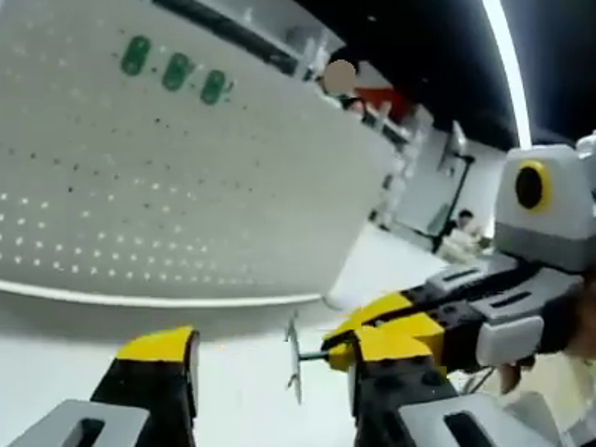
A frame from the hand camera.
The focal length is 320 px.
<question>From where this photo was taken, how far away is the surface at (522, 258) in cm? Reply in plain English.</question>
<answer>It's about 16.1 centimetres away.</answer>
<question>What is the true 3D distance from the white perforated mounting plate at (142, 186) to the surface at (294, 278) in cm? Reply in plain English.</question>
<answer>Just about 36.2 centimetres.</answer>
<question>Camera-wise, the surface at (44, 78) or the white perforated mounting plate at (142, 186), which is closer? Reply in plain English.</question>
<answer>The surface at (44, 78) sits closer.</answer>
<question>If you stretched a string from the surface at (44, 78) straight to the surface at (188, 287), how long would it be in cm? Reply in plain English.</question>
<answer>It comes to 34.9 centimetres.</answer>
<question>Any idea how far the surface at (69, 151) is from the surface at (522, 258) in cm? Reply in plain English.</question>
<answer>The distance is about 40.4 centimetres.</answer>
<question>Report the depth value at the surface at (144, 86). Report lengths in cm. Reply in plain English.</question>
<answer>The surface at (144, 86) sits about 29.8 centimetres away.</answer>
